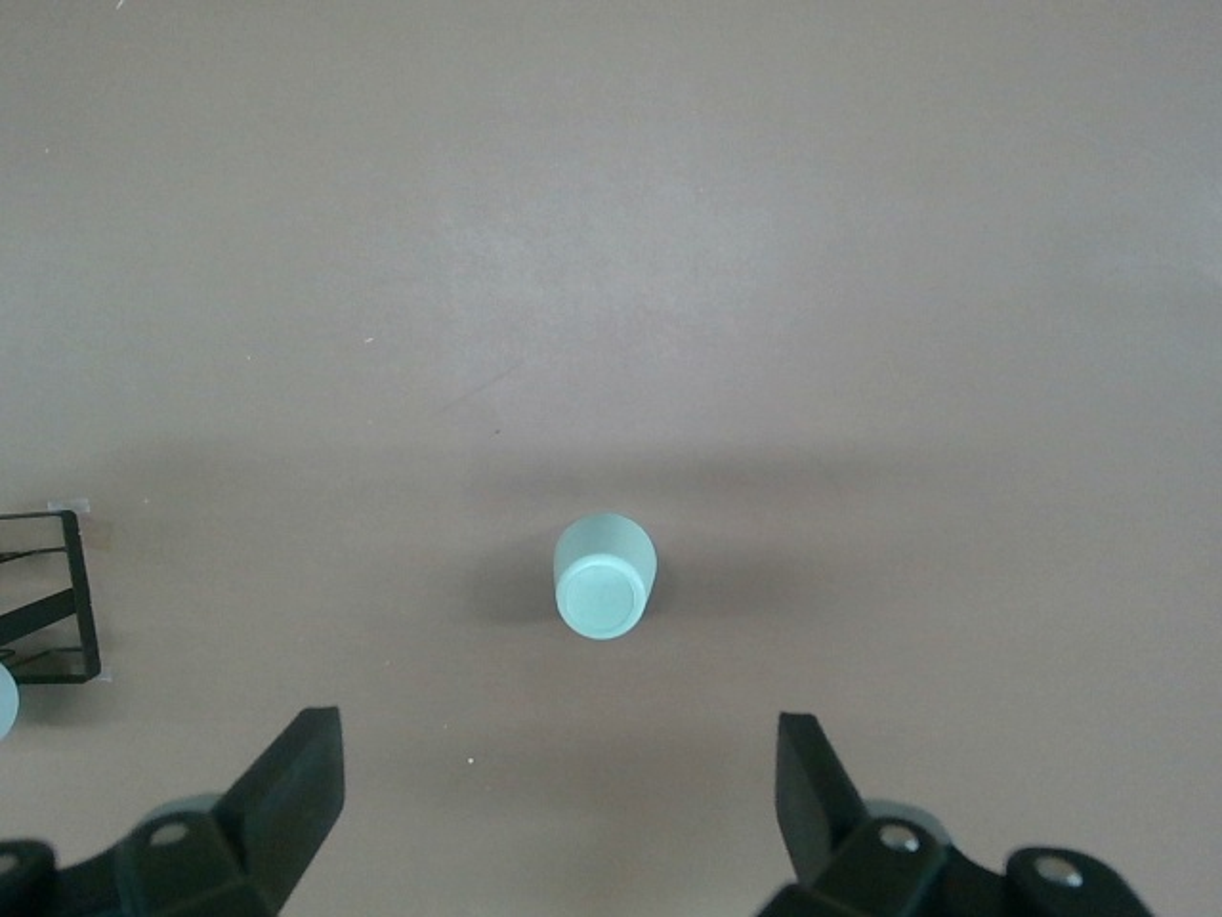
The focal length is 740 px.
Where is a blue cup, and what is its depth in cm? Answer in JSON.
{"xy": [604, 564], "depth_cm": 46.0}
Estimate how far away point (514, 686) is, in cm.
56.2
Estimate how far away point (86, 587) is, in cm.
55.3
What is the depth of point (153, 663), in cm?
56.3
